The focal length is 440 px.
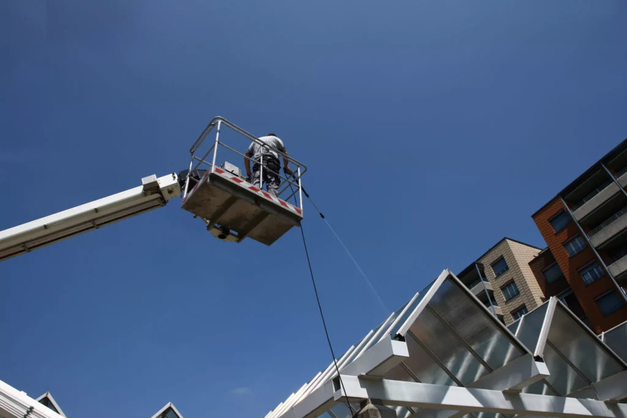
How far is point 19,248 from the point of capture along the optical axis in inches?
304

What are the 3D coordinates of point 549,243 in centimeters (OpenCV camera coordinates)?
(2027, 294, 3759)

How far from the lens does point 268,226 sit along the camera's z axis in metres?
7.61

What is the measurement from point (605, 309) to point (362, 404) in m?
31.7

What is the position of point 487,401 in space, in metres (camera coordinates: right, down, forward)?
(3.03, 3.37, 7.64)

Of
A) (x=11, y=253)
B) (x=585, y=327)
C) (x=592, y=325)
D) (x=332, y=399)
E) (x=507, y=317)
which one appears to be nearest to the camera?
(x=332, y=399)

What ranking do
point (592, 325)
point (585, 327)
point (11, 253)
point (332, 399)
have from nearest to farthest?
1. point (332, 399)
2. point (11, 253)
3. point (585, 327)
4. point (592, 325)

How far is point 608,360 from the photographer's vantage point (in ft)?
31.5

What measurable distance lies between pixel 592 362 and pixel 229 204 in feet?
28.4

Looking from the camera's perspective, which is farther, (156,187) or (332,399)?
(156,187)

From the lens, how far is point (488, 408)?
763 cm

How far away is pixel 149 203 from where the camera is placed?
8.56m

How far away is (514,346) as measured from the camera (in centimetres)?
781

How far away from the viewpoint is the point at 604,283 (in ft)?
103

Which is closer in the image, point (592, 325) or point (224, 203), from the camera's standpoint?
point (224, 203)

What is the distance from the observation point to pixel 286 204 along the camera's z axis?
7.52m

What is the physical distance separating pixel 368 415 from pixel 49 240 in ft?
20.7

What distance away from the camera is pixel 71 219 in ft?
25.8

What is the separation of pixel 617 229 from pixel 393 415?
32513mm

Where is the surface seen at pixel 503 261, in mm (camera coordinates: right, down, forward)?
(18516, 5145, 42781)

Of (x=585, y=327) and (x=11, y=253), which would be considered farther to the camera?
(x=585, y=327)

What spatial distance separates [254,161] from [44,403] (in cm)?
1357

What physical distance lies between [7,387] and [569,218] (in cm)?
3951
